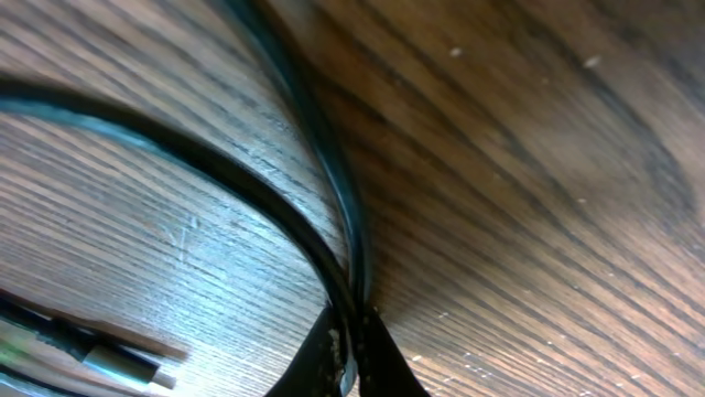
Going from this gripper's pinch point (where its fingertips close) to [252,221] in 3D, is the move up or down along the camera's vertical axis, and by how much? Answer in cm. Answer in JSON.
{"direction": "up", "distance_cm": 2.9}

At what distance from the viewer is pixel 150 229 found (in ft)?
0.269

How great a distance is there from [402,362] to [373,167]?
36 millimetres

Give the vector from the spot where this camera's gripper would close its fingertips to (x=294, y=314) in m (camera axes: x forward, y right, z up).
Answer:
(0.001, -0.015, 0.003)

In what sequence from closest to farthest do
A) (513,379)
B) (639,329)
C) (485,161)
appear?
(485,161) → (639,329) → (513,379)

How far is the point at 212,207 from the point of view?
0.075m

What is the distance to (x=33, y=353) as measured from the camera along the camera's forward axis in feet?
0.428

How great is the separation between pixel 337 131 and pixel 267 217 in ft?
0.083

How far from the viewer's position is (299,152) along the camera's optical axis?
0.065 m

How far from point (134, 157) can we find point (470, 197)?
2.57 inches

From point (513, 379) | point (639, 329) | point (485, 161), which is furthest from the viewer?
point (513, 379)

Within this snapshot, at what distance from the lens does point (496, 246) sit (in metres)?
0.073

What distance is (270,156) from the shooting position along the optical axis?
0.216 ft

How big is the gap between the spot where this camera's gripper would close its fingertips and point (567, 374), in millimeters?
64

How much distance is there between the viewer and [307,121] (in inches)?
2.36

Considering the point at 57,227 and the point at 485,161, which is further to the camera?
the point at 57,227

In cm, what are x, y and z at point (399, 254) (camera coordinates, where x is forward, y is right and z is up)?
(7.7, 1.0, -1.2)

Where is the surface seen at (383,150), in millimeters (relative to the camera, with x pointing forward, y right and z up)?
(62, 5, 8)

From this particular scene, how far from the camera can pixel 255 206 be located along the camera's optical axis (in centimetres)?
7.3

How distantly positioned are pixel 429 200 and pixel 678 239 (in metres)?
0.048

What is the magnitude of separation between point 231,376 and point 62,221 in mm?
74

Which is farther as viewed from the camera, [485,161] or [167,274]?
[167,274]

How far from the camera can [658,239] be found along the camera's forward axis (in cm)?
6.8

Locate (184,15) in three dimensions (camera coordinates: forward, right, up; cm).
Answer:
(5.3, -2.5, 2.7)

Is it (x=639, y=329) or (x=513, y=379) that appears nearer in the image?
(x=639, y=329)

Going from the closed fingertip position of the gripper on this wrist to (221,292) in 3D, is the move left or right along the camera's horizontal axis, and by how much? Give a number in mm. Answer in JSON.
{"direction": "left", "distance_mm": 34}
